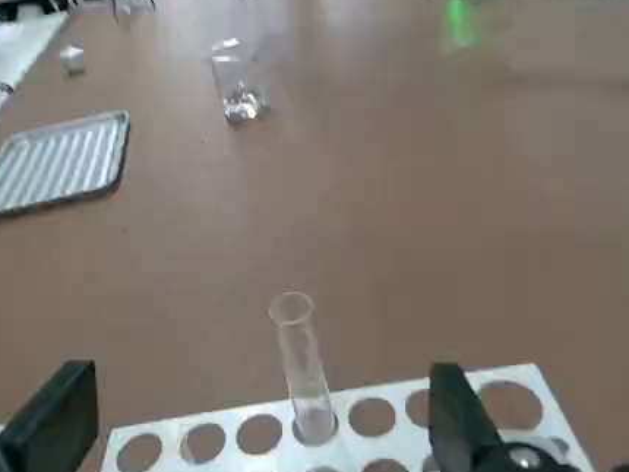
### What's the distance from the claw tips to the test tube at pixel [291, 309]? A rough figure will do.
0.11 meters.

